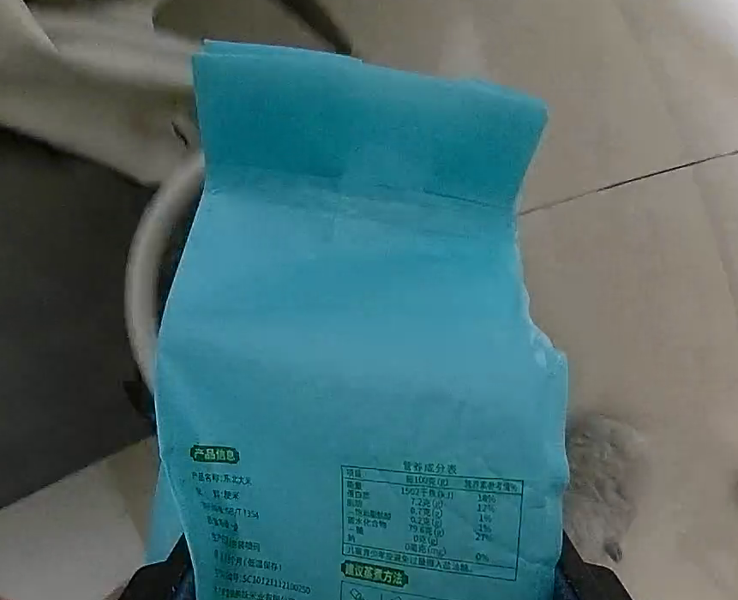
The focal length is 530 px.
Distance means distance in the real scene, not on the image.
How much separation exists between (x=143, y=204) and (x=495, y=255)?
56.8cm

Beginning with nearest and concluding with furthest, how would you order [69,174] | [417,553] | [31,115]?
[417,553] → [31,115] → [69,174]

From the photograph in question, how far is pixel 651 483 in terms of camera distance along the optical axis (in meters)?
0.51

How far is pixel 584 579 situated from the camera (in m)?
0.08

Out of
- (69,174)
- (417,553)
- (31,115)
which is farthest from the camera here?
(69,174)

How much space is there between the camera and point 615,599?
72 millimetres

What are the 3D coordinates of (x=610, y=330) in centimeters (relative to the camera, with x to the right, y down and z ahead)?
(25.4, 2.6, 51.3)

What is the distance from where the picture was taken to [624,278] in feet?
1.66

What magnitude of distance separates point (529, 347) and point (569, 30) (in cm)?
54.9

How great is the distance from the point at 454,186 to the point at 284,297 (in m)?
0.04

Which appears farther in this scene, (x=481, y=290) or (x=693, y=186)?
(x=693, y=186)

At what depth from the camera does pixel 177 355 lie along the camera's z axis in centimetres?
9.4

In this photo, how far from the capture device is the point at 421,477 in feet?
0.28

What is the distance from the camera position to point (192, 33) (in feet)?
2.02

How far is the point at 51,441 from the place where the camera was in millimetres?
419

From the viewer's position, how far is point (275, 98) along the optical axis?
3.77 inches

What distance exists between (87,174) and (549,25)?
51.6cm

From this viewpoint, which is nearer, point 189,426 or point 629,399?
point 189,426

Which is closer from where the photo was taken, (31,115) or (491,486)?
(491,486)

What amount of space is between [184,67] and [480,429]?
466 mm

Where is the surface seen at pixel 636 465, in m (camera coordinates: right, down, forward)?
(0.286, 0.168, 0.488)

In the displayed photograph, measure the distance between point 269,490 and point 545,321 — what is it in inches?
19.24

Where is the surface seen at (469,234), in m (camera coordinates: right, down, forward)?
(0.020, -0.014, 0.105)
